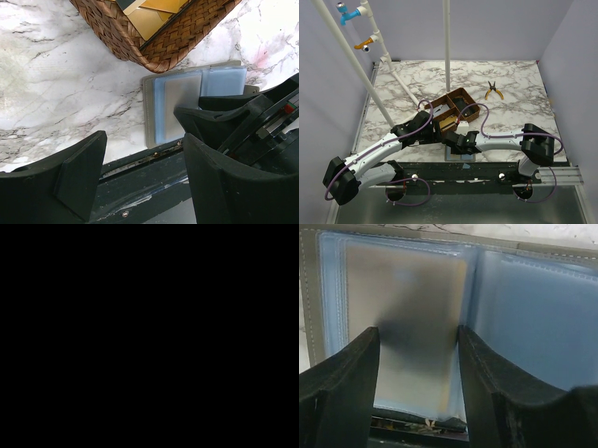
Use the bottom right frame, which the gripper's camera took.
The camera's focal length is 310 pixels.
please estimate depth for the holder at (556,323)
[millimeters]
135 millimeters.
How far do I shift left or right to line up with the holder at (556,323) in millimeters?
Right by 60 millimeters.
